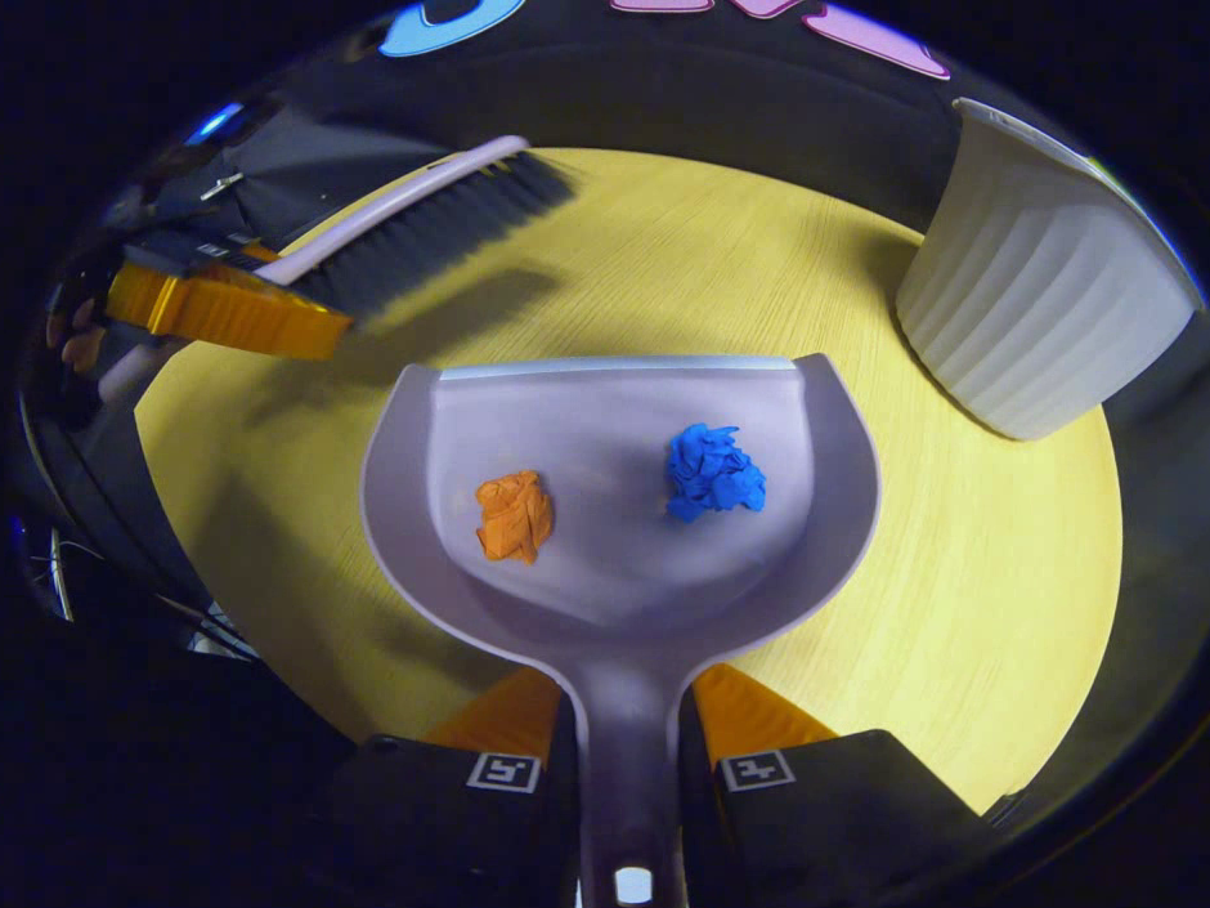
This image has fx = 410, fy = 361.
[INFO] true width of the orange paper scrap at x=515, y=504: 2.9 cm.
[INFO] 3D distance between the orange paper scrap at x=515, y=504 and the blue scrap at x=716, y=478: 8.3 cm.
